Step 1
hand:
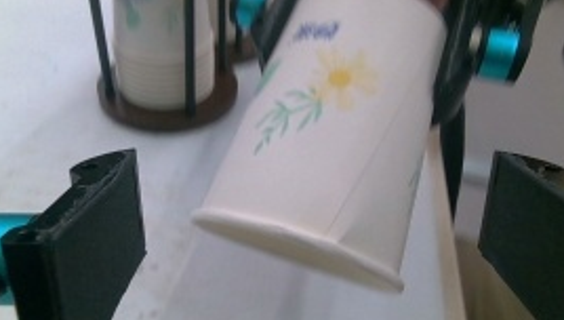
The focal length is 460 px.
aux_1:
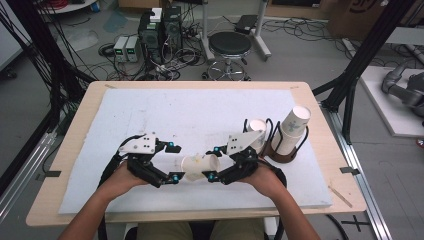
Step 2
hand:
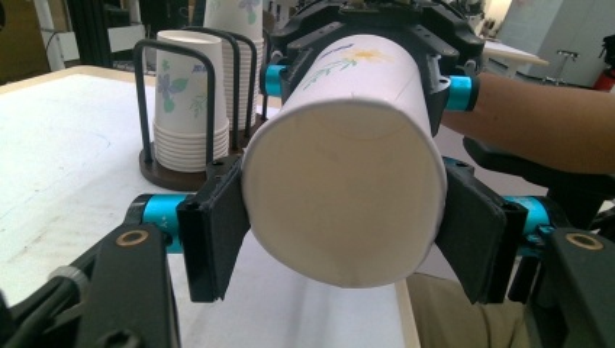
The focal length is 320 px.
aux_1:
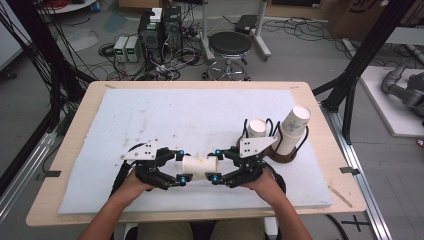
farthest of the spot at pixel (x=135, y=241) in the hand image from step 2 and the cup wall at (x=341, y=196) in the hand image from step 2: the cup wall at (x=341, y=196) in the hand image from step 2
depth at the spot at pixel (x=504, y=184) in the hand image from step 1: 0.10m
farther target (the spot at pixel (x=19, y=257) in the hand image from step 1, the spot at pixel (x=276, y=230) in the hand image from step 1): the spot at pixel (x=276, y=230) in the hand image from step 1
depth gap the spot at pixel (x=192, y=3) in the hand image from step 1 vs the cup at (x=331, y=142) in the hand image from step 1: 0.16m
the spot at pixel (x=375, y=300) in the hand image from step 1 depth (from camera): 0.24m
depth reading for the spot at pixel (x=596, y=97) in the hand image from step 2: 0.30m
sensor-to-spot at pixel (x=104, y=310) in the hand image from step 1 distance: 0.08m
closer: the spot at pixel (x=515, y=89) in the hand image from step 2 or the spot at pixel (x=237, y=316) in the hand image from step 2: the spot at pixel (x=237, y=316) in the hand image from step 2
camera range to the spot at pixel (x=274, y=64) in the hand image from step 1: 0.14m
